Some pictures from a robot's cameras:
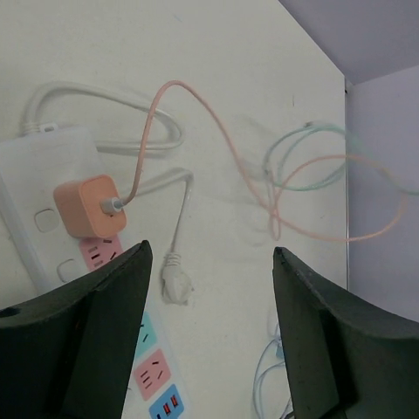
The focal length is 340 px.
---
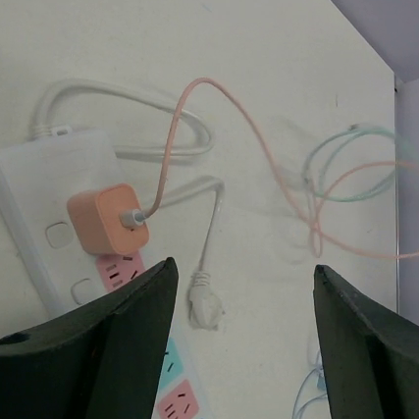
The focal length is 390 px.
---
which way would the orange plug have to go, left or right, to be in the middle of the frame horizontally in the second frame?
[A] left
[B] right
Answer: B
